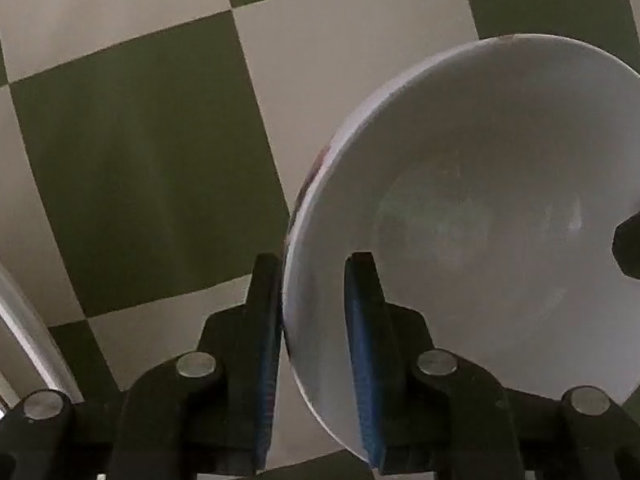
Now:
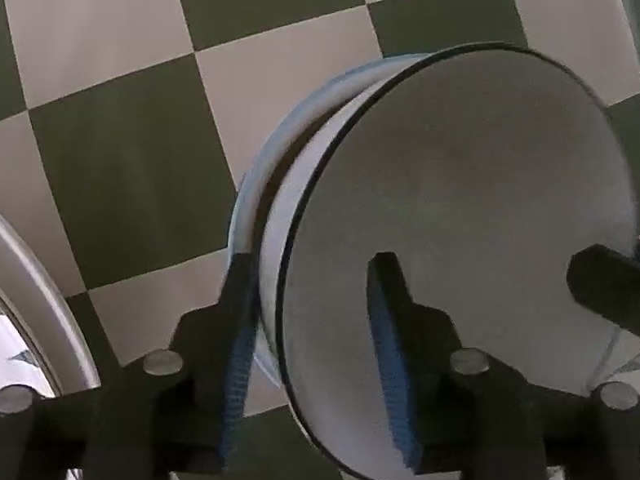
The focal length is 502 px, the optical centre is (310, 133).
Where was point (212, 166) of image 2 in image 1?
[251, 162]
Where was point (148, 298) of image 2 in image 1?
[158, 326]
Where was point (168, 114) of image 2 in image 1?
[193, 91]
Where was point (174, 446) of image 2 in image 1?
on the gripper
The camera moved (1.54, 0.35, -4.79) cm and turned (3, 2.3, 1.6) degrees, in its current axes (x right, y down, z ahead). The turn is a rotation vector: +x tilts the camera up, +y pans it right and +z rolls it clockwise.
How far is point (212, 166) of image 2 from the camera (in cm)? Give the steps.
In image 1: (251, 162)
Lens distortion: small
Corrected for the turn = (251, 162) rotated by (-3, -2.3, -1.6) degrees = (231, 191)
Disparity in y = 191 - 166 = 25 px
Pixels from centre = 191 - 133 = 58 px
Depth = (focal length · move down - pixels from centre · move ahead) / disparity = (502 · 0.35 - 58 · (-4.79)) / 25 = (175.7 - (-277.82)) / 25 = 453.52 / 25 = 18.1 cm
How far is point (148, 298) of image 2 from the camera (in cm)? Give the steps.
In image 1: (158, 326)
Lens distortion: too large to triangulate
Estimated depth ≈ 18.7 cm
